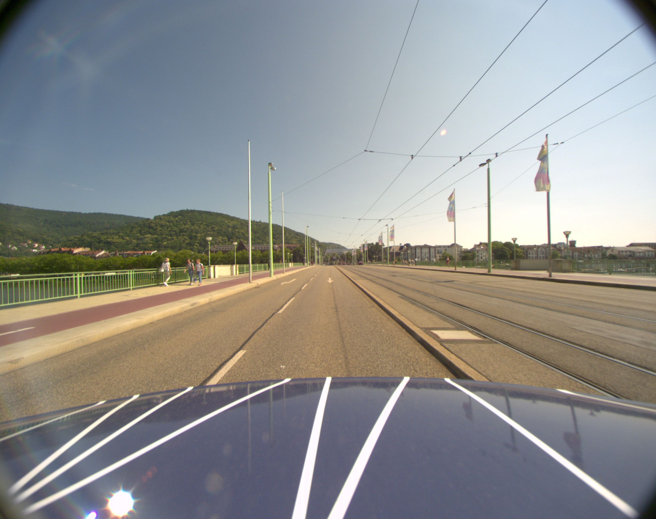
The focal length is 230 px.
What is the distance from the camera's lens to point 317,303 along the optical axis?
909 cm

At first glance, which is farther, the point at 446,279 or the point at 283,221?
the point at 283,221

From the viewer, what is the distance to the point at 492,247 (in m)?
21.9

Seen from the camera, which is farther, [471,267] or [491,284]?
[471,267]

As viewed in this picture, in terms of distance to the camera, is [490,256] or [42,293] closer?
[42,293]

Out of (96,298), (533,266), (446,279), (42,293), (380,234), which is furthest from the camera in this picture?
(380,234)

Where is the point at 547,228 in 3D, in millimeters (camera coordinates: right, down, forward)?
(15206, -2330, 16030)

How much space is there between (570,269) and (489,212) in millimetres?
7657

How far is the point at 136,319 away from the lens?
6557 millimetres

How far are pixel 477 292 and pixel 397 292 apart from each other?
11.7 feet

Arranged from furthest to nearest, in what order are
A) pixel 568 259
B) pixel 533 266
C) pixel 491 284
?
pixel 533 266 > pixel 568 259 > pixel 491 284

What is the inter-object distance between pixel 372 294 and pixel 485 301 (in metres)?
4.22

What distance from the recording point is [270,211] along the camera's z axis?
2191cm

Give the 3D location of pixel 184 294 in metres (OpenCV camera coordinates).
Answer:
(-7.10, 1.58, 11.27)

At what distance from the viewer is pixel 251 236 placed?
1607cm

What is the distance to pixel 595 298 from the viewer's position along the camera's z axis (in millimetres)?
9223

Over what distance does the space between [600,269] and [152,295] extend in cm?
2918

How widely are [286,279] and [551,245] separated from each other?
20608mm

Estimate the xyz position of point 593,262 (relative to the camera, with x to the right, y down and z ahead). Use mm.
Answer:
(19883, 4, 17318)

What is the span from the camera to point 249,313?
7.73m

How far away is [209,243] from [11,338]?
15191 millimetres

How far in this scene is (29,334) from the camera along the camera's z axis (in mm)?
5219

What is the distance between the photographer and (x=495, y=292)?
10315 mm
